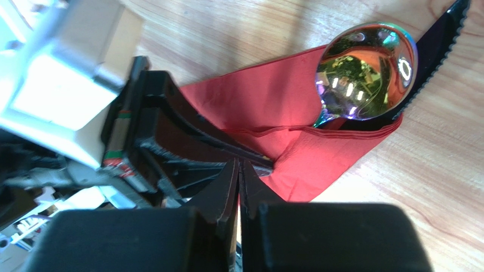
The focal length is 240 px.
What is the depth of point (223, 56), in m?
0.18
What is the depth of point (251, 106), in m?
0.19
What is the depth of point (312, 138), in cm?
16.5
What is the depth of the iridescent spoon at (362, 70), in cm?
11.6
